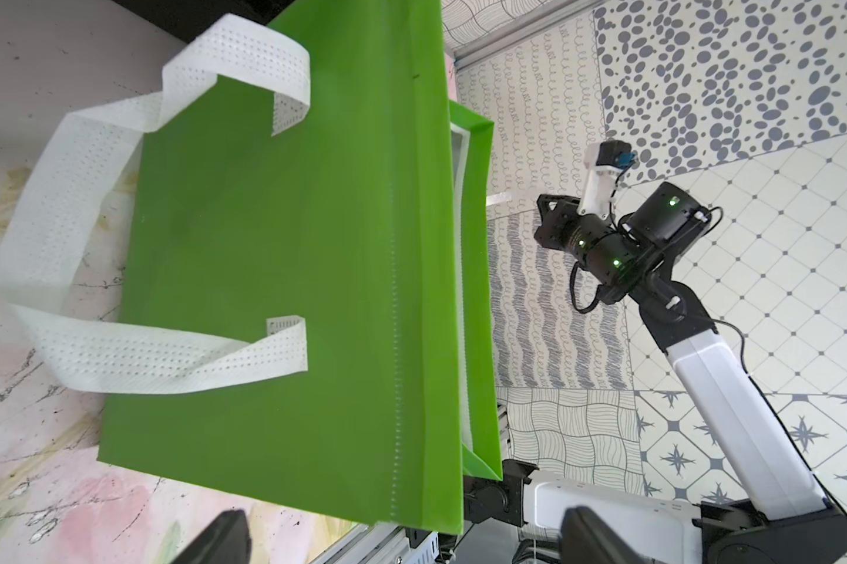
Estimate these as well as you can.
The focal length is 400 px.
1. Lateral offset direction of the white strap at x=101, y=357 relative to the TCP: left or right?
The white strap at x=101, y=357? left.
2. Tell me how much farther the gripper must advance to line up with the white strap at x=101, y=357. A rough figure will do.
2 inches in the pointing direction.
